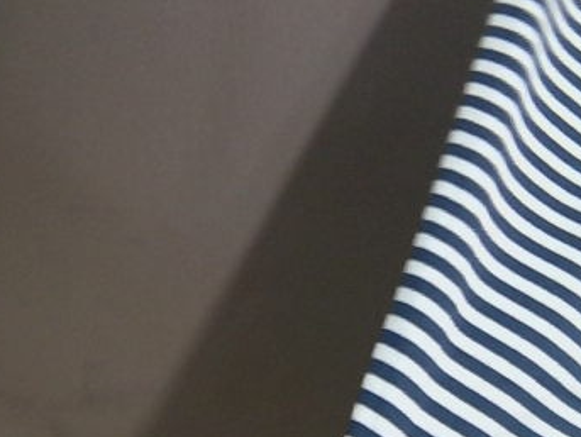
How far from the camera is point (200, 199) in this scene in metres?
0.252

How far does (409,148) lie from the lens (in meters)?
0.266

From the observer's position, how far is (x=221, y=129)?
25.5 cm

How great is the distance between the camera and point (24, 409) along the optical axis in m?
0.238

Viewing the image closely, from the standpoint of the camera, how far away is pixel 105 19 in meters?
0.250

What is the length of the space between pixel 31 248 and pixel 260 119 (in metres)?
0.084

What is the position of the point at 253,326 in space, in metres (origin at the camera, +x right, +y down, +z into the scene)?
(-0.012, 0.035, 0.253)

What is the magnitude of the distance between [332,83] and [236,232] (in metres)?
0.058

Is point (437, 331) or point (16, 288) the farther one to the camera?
point (16, 288)

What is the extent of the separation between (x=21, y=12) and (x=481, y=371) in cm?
17.4

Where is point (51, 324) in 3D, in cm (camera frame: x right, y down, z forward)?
(-7.5, 3.3, 24.1)

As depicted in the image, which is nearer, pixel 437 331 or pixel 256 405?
pixel 437 331

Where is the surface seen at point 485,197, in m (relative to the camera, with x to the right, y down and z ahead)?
(0.052, -0.005, 0.217)

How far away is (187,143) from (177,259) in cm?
3.8

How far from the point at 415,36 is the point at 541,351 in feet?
0.364

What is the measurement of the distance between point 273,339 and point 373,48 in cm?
10.1

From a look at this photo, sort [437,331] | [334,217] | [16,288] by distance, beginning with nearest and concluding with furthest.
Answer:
[437,331], [16,288], [334,217]

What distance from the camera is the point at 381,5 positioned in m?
0.266

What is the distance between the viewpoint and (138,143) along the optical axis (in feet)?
0.819

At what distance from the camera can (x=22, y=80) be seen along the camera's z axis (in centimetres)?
24.4

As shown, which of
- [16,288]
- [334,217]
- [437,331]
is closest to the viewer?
[437,331]

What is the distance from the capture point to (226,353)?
25.1cm

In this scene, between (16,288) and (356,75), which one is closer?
(16,288)
